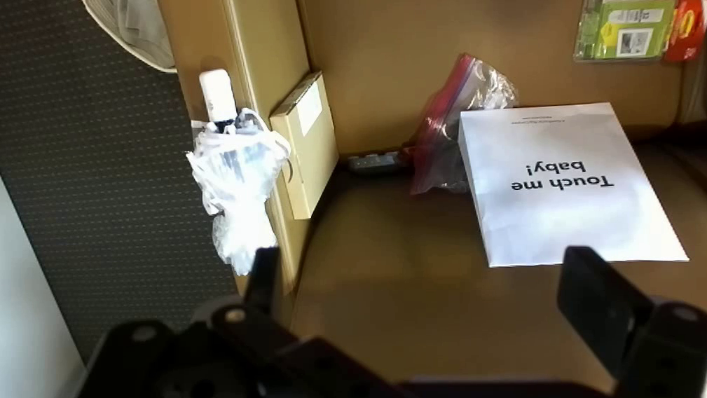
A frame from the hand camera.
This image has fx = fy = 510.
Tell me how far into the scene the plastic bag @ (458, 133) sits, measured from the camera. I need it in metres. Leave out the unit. 0.860
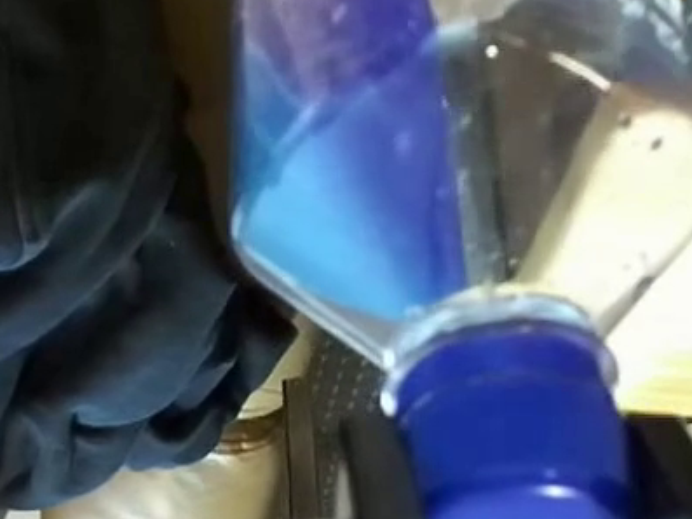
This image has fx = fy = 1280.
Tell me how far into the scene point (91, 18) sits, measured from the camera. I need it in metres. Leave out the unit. 0.554
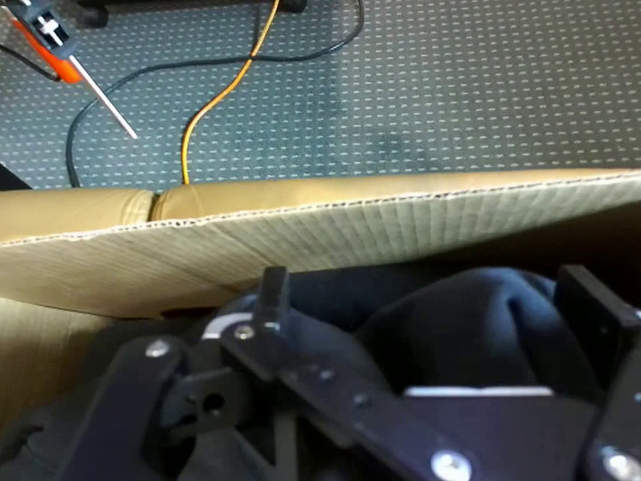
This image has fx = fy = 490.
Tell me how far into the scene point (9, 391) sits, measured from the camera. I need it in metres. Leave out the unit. 0.344
